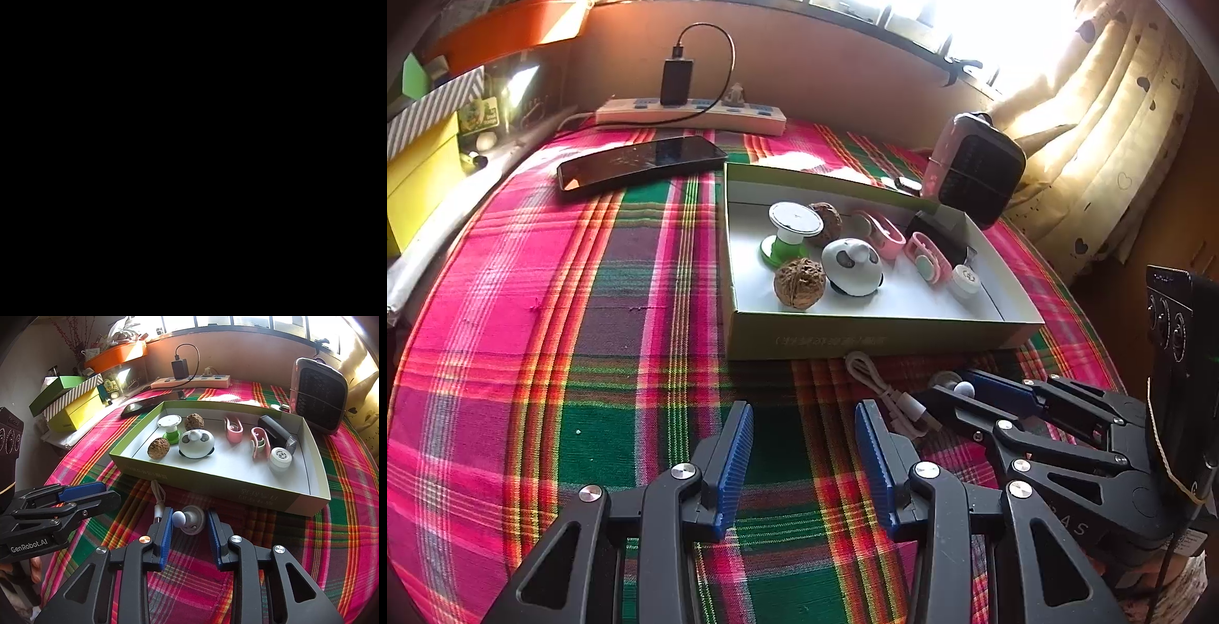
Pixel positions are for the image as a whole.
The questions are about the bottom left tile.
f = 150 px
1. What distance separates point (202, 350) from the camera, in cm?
Roughly 39.7 cm.
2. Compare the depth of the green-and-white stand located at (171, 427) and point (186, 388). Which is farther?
Point (186, 388), it's more distant.
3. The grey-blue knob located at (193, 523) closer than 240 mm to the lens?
yes
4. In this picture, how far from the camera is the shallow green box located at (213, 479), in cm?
11.9 cm or so.
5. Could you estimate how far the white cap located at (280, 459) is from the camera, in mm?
136 mm or so.
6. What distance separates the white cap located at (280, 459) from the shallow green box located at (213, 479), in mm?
Just about 83 mm.
